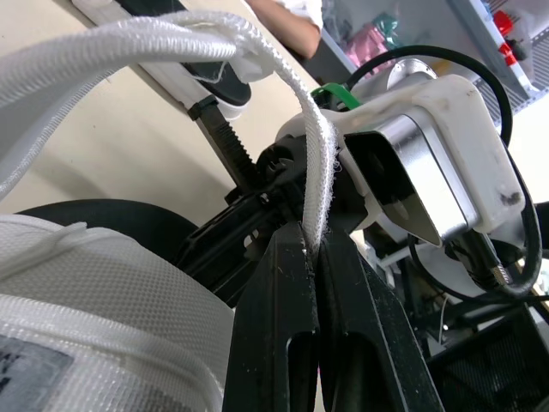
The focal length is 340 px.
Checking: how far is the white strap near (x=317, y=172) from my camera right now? 9.4 cm
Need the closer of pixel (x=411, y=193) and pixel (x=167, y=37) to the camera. pixel (x=167, y=37)
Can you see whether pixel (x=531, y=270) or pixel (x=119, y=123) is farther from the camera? pixel (x=119, y=123)
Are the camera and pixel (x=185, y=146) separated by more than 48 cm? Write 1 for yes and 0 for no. 0
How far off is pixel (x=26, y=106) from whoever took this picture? 8.2 cm
